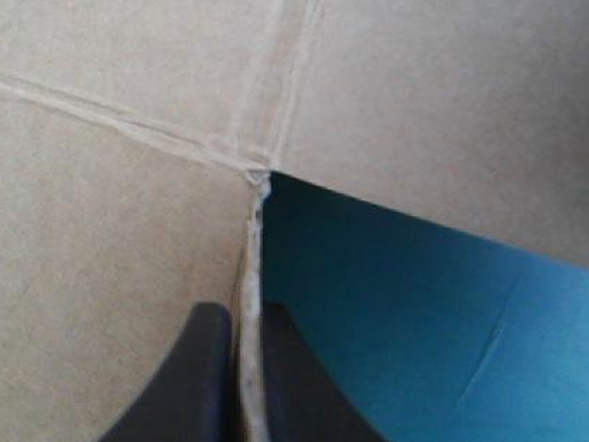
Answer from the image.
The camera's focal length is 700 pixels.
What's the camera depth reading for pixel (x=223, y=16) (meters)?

About 0.186 m

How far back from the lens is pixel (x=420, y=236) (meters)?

About 0.188 m

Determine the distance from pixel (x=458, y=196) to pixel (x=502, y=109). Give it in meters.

About 0.025 m

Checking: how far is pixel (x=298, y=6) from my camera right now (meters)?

About 0.184 m

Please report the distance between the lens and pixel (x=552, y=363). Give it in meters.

About 0.189 m

